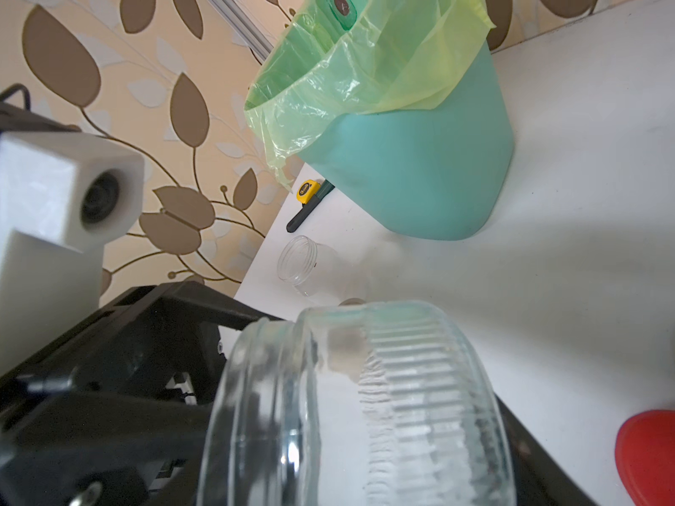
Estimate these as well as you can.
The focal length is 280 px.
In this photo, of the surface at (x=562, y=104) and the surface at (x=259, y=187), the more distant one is the surface at (x=259, y=187).
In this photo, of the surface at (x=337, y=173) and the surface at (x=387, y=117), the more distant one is the surface at (x=337, y=173).
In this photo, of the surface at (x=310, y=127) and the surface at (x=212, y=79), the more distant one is the surface at (x=212, y=79).
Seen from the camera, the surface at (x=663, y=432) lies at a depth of six inches.
